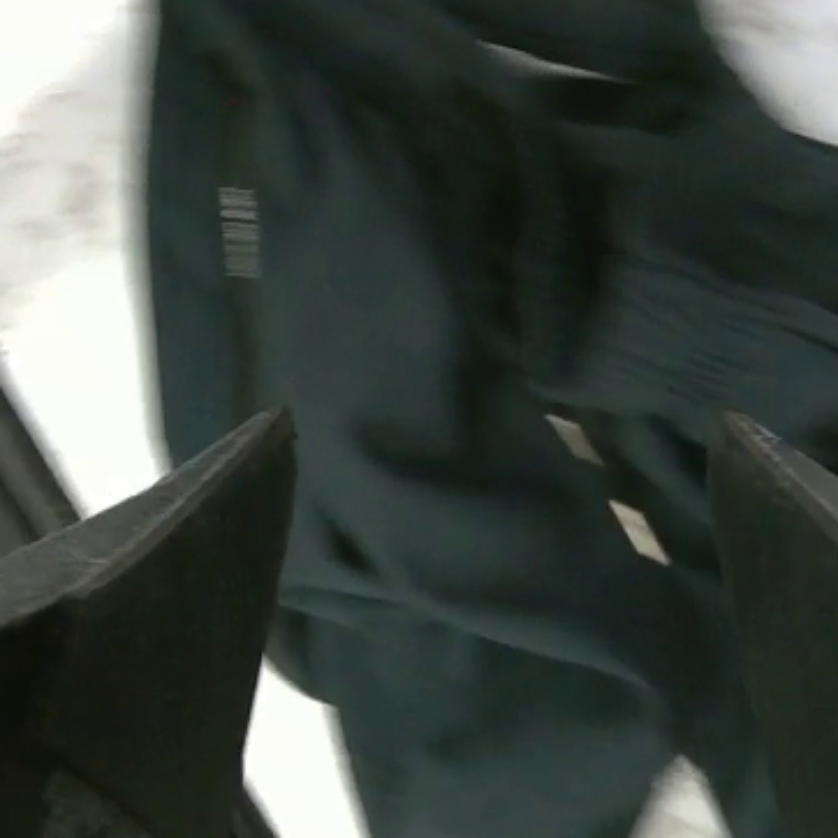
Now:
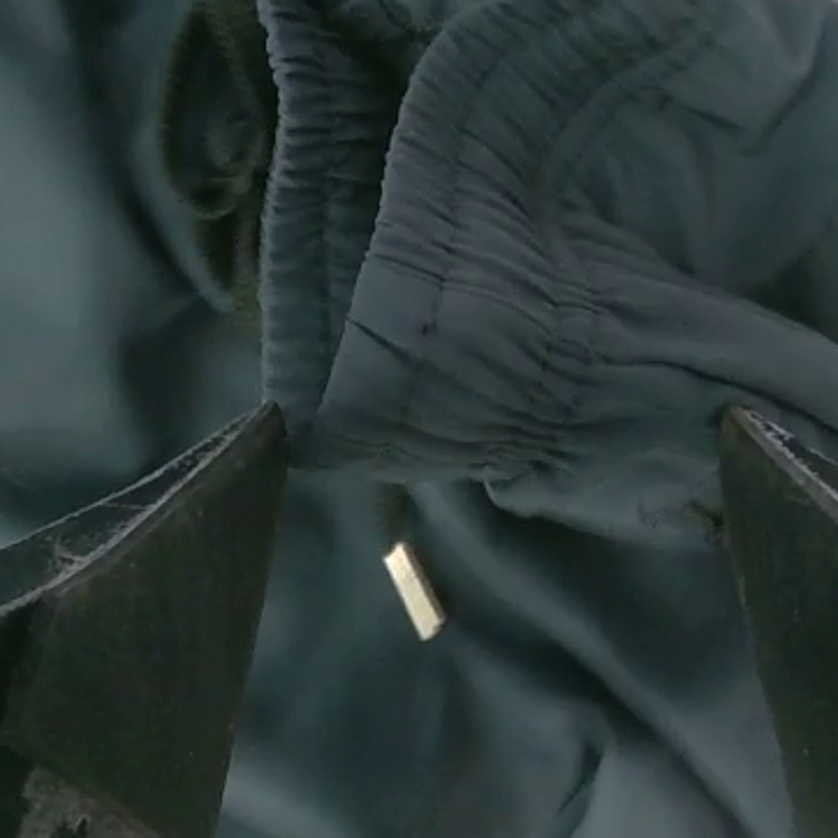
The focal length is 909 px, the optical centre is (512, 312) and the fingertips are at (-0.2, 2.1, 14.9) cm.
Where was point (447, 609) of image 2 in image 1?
[665, 547]
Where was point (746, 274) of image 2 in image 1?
[818, 295]
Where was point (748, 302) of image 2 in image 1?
[820, 309]
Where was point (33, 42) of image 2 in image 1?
[407, 207]
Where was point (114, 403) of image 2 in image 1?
[446, 402]
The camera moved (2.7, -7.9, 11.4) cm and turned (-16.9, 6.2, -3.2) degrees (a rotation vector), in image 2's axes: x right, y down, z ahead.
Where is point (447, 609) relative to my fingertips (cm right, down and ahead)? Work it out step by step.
Match in image 1: (665, 547)
Lens distortion: small
Corrected for the turn = (665, 547) rotated by (16.9, -6.2, 3.2) degrees = (556, 278)
Parallax in y = 278 - 609 = -331 px
Pixels from centre = 278 - 312 = -34 px
Depth = (focal length × move down - pixels from centre × move ahead) / parallax = (909 × (-7.9) - (-34) × 11.4) / (-331) = (-7181.1 - (-387.6)) / (-331) = -6793.5 / (-331) = 20.5 cm
Right of the camera = (x - centre x) × depth / focal length = (447 - 512) × 20.5 / 909 = -1.5 cm
Down from the camera = (y - centre y) × depth / focal length = (609 - 312) × 20.5 / 909 = 6.7 cm
Offset = (right, down, depth) - fingertips = (-1.5, 6.7, 20.5) - (-0.2, 2.1, 14.9) = (-1.3, 4.6, 5.6) cm
Between the fingers? no
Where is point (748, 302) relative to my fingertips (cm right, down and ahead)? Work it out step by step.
Match in image 1: (820, 309)
Lens distortion: small
Corrected for the turn = (820, 309) rotated by (16.9, -6.2, 3.2) degrees = (731, 52)
Parallax in y = 52 - 302 = -250 px
Pixels from centre = 52 - 312 = -260 px
Depth = (focal length × move down - pixels from centre × move ahead) / parallax = (909 × (-7.9) - (-260) × 11.4) / (-250) = (-7181.1 - (-2964)) / (-250) = -4217.1 / (-250) = 16.9 cm
Right of the camera = (x - centre x) × depth / focal length = (748 - 512) × 16.9 / 909 = 4.4 cm
Down from the camera = (y - centre y) × depth / focal length = (302 - 312) × 16.9 / 909 = -0.2 cm
Offset = (right, down, depth) - fingertips = (4.4, -0.2, 16.9) - (-0.2, 2.1, 14.9) = (4.6, -2.3, 2.0) cm
Between the fingers? no
